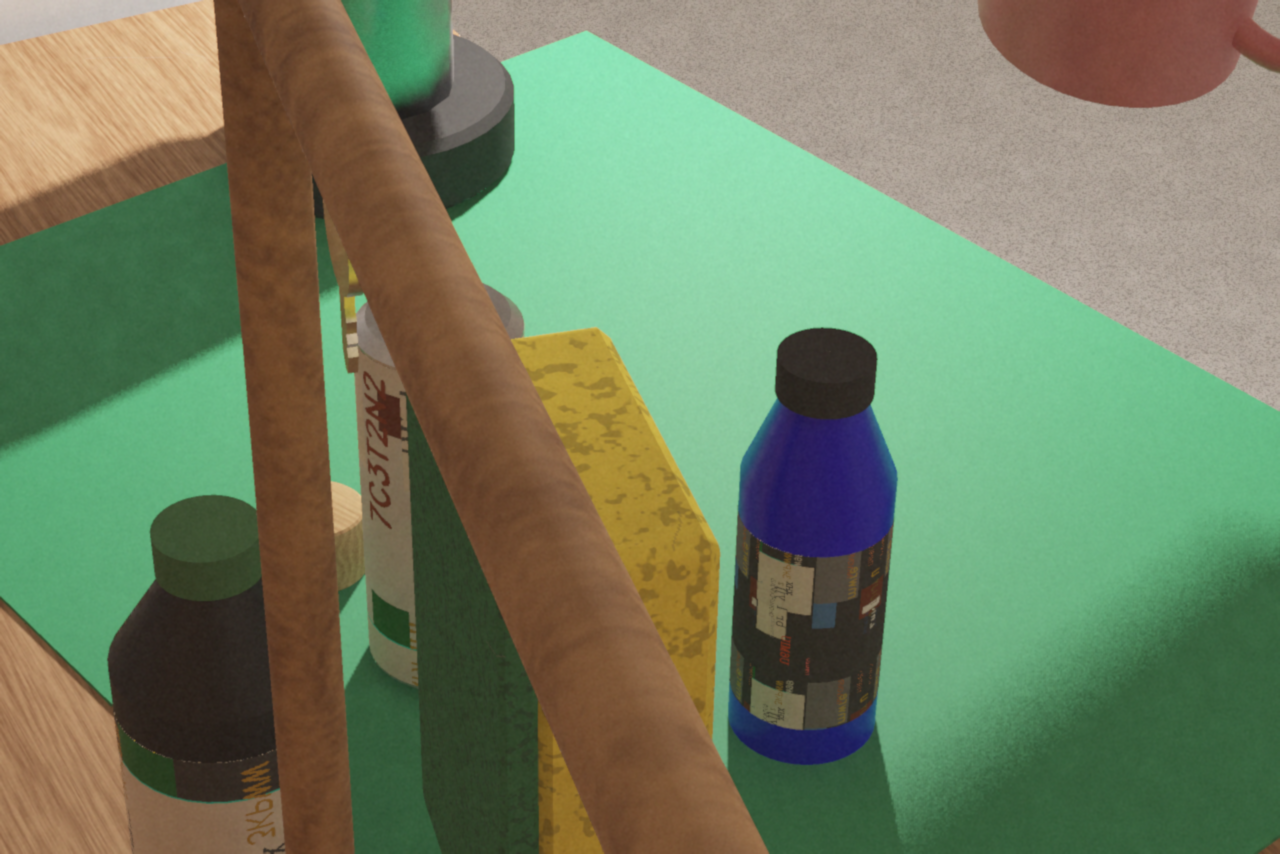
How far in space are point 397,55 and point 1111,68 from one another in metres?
0.39

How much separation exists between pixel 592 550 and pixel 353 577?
1.905 feet

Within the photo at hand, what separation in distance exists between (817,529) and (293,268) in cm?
27.9

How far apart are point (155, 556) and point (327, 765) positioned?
106 millimetres

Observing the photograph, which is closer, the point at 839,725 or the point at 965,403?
the point at 839,725

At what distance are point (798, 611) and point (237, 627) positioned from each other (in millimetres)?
185

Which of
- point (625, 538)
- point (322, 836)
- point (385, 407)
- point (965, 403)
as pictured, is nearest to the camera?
point (625, 538)

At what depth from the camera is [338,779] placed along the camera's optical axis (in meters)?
0.61

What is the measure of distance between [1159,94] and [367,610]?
305 millimetres

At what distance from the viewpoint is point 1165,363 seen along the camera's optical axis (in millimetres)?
1020

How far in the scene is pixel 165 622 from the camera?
0.69 m

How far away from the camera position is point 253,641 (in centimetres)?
69.4

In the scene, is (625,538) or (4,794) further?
(4,794)

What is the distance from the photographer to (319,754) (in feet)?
1.98

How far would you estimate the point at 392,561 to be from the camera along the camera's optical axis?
82.0cm

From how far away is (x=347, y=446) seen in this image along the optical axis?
964 millimetres

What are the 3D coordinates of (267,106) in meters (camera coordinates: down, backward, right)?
(-0.063, -0.506, -0.073)

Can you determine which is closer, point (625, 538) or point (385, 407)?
point (625, 538)

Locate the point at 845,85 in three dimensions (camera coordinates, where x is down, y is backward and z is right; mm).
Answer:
(-356, -2685, 214)

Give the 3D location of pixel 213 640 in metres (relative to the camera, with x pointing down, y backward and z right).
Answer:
(0.057, -0.690, -0.114)

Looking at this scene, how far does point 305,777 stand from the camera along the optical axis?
60.9 cm

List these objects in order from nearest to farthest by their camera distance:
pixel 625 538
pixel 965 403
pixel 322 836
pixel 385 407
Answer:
pixel 625 538, pixel 322 836, pixel 385 407, pixel 965 403

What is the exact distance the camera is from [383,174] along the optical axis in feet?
1.30
